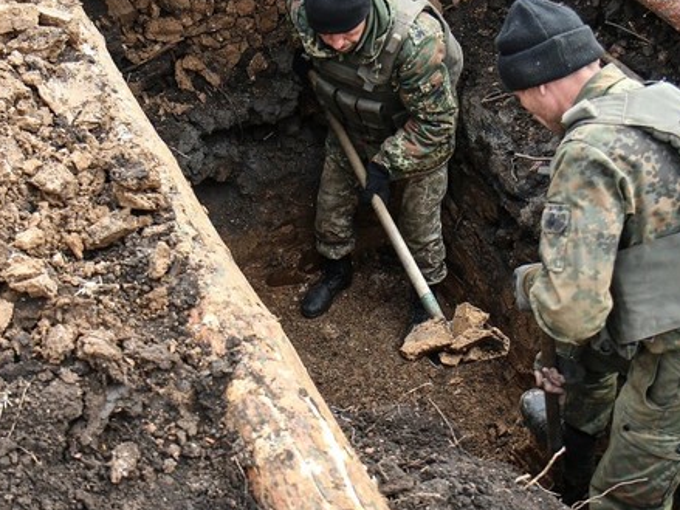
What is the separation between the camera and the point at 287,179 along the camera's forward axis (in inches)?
222

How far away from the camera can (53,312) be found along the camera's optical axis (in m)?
2.94

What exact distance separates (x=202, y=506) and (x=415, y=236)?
9.48ft

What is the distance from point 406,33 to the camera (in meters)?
4.42

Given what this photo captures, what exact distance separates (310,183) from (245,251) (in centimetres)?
56

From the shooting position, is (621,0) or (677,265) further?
(621,0)

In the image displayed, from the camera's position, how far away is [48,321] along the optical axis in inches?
115

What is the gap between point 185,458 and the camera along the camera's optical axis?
2.76 meters

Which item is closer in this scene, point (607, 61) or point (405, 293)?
point (607, 61)

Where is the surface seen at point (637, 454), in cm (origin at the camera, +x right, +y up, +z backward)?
(106, -71, -353)

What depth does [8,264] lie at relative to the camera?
9.82ft

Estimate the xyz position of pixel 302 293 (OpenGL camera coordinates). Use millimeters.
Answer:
(-228, -234, -5876)

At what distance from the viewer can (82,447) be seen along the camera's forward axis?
272 centimetres

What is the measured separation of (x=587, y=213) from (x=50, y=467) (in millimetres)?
1718

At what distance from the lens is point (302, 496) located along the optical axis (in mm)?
2605

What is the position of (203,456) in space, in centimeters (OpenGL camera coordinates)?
(-39, -57, -276)

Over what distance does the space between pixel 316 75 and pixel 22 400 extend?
2.70 metres

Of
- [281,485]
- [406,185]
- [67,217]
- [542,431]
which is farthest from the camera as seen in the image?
[406,185]

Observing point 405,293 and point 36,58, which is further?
point 405,293

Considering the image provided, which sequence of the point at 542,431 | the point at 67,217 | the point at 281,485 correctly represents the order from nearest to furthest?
the point at 281,485
the point at 67,217
the point at 542,431

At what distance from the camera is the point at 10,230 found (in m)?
3.13

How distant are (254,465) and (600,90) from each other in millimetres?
1574

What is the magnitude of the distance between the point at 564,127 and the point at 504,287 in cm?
227
